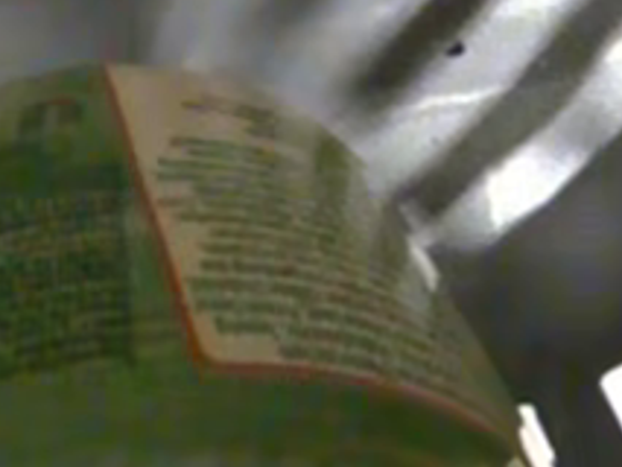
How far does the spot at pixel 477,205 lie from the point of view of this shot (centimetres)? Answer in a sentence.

The spot at pixel 477,205 appears at a camera distance of 15.3 cm.

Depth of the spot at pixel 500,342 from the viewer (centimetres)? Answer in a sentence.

In this image, the depth of the spot at pixel 500,342 is roughly 15.9 cm.

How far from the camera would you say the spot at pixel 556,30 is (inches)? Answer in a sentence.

The camera is separated from the spot at pixel 556,30 by 5.4 in.

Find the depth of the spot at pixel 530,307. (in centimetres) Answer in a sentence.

Measured from the camera, the spot at pixel 530,307 is 15.9 cm away.

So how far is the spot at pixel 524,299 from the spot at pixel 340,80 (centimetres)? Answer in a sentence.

The actual distance between the spot at pixel 524,299 and the spot at pixel 340,80 is close to 4.9 cm.

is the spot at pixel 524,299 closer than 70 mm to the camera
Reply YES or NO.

NO

